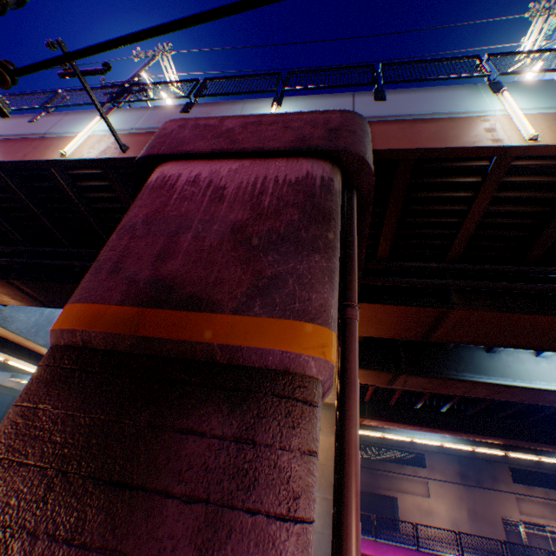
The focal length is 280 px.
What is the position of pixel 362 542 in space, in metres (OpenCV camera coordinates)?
(5.26, 16.41, 17.25)

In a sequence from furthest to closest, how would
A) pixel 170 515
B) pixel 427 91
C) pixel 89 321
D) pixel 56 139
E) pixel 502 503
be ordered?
1. pixel 502 503
2. pixel 56 139
3. pixel 427 91
4. pixel 89 321
5. pixel 170 515

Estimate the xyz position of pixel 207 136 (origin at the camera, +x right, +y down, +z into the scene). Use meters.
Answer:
(-1.26, -2.52, 4.96)

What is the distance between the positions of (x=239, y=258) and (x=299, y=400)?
5.60 ft

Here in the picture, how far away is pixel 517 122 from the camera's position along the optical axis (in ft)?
17.6

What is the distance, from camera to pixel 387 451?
3766 centimetres

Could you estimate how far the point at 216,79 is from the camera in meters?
8.32

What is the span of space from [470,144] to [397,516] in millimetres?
43350

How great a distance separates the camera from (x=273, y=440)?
7.34ft

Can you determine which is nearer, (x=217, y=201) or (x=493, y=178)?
(x=217, y=201)

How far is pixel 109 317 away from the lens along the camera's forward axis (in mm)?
3047

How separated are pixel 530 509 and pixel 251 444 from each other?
161 feet

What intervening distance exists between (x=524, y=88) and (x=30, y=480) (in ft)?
33.5

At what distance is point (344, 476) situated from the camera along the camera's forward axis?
2395mm

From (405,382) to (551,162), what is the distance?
9.79m

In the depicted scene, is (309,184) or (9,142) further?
(9,142)

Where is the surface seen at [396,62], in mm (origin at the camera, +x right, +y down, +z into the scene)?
(3139, -5692, 7359)

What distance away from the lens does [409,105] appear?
630cm

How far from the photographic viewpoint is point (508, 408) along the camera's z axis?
59.0 ft

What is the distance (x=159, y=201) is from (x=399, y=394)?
21051 mm

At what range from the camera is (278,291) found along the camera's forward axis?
298 cm

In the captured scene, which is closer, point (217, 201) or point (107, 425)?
point (107, 425)

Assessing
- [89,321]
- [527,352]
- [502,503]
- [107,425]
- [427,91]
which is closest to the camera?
[107,425]
